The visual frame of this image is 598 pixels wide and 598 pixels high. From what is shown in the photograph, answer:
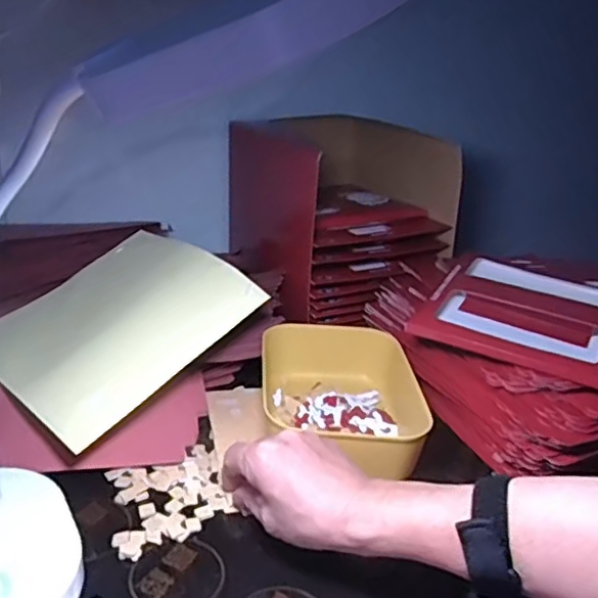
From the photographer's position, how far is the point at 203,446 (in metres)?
0.561

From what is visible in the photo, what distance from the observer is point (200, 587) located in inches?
16.97

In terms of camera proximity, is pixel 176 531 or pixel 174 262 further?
pixel 174 262

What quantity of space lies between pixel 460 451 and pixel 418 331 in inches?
4.47

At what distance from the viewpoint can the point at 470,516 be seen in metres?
0.364

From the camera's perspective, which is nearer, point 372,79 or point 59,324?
point 59,324

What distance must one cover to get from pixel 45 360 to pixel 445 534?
1.256 feet

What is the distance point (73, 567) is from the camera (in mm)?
414

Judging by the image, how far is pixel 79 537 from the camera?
0.430 metres

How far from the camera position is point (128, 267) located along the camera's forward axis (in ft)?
2.160

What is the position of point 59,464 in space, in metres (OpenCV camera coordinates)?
(-0.193, 0.133, 0.517)

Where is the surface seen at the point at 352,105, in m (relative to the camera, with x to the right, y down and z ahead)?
(0.071, -0.259, 0.828)

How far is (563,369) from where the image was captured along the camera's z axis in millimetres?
554

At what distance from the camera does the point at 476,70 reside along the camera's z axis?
2.091ft

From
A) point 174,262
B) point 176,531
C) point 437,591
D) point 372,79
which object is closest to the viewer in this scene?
point 437,591

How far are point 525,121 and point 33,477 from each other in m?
0.553

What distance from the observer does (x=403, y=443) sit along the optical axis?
505mm

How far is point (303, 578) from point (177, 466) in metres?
0.143

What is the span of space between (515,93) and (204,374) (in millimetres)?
418

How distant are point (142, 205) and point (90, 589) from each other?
0.596 meters

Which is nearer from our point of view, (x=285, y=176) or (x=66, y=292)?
(x=66, y=292)

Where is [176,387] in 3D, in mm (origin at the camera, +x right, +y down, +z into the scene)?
(-114, 82, 593)

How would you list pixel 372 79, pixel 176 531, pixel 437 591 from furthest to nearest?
pixel 372 79 → pixel 176 531 → pixel 437 591
